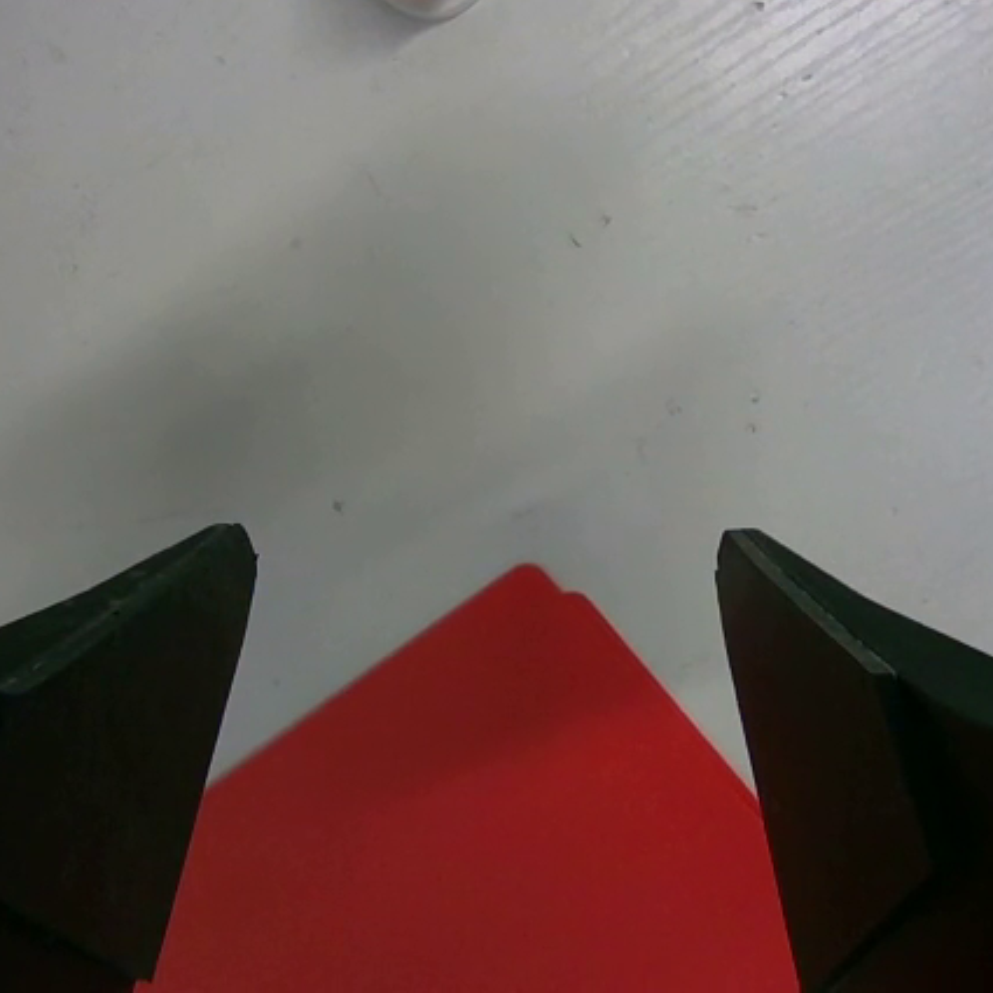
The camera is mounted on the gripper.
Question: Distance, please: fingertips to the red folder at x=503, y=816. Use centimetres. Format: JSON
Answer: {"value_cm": 13.2}

